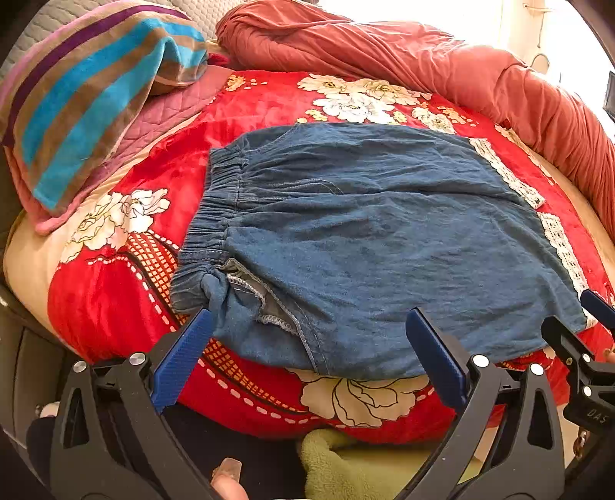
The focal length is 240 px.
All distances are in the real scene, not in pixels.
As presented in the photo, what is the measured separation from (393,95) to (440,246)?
0.454 metres

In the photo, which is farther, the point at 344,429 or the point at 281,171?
the point at 281,171

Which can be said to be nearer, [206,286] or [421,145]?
[206,286]

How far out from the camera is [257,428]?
11.8 centimetres

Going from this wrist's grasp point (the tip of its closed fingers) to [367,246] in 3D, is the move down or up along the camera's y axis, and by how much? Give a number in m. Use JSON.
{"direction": "up", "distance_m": 0.034}

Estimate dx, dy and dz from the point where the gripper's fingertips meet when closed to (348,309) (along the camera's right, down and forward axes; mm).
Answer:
(26, 5, 12)

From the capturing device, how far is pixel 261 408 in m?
0.121

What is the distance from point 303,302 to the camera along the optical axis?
131 mm

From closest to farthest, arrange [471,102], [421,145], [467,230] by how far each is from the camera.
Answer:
[467,230]
[421,145]
[471,102]

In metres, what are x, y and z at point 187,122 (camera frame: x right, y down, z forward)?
(-0.250, -0.259, 0.402)

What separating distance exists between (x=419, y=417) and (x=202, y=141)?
391 mm

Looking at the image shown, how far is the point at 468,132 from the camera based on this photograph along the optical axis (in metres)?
0.396

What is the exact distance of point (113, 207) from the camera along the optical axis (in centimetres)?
21.7

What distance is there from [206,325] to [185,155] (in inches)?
10.83

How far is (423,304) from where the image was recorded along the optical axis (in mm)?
153

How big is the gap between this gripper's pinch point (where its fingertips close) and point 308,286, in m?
0.018

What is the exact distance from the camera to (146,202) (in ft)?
0.714

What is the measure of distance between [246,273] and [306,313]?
0.044m

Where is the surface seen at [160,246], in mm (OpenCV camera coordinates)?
(-123, 1, 173)

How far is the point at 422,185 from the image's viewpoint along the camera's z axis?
0.746 ft

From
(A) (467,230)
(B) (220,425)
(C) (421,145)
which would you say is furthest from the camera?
(C) (421,145)

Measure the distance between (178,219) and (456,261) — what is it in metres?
0.253

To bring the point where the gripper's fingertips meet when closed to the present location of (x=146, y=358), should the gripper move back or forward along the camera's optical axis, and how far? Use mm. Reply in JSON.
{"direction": "back", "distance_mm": 67}

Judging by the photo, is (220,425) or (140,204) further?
(140,204)

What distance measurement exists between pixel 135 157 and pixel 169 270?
11.51 inches

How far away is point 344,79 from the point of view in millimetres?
515

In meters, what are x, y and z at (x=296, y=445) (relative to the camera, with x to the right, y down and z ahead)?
(-0.008, 0.148, 0.130)
